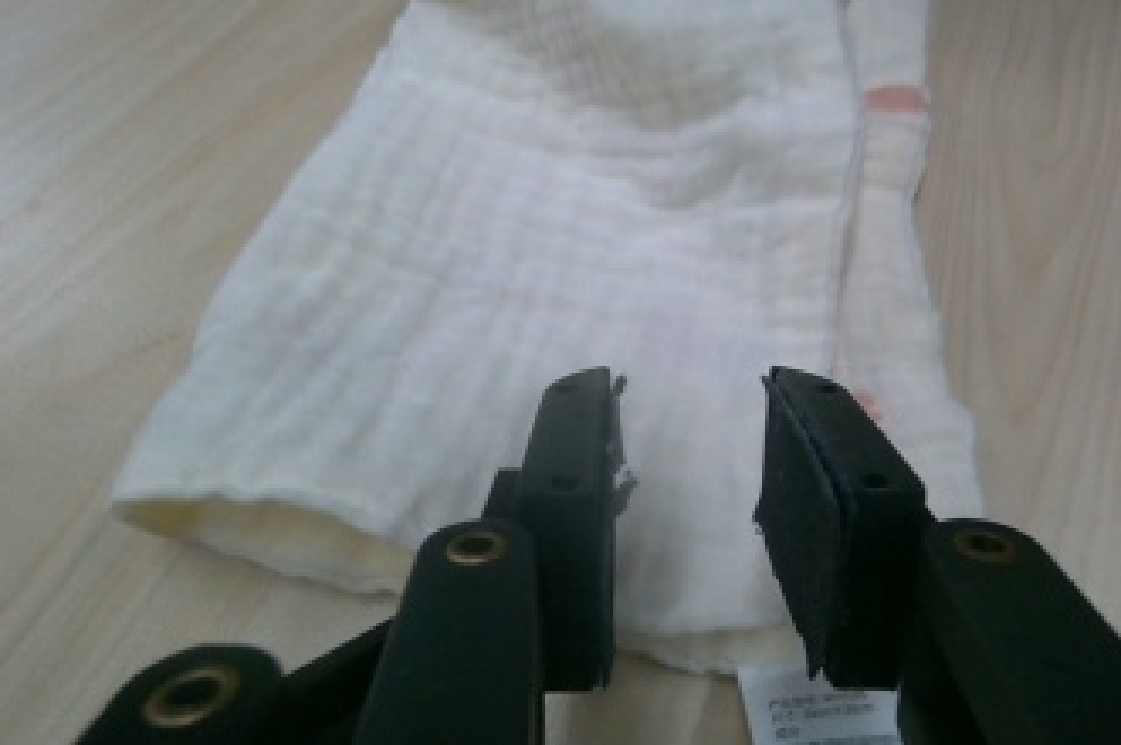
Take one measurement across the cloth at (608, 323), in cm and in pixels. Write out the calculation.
True span ≈ 15.6 cm
Edges: (201, 323), (936, 323)
Span in the image = 936 - 201 = 735 px
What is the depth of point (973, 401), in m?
0.160
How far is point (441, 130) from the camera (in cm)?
18.1
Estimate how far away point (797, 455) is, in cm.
8.7
